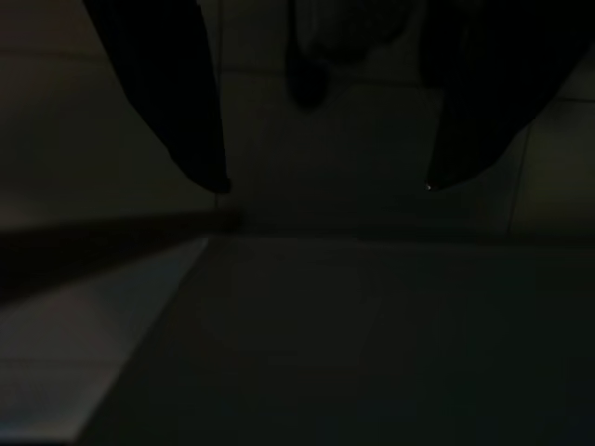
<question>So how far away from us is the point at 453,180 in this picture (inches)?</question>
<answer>roughly 3.9 in</answer>
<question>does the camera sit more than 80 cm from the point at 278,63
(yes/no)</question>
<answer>no</answer>
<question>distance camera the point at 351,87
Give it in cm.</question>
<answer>roughly 60.5 cm</answer>
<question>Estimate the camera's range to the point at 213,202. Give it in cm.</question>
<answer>roughly 64.2 cm</answer>
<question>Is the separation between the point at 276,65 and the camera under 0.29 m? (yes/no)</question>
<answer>no</answer>
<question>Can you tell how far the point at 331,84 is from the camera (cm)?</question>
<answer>roughly 60.2 cm</answer>
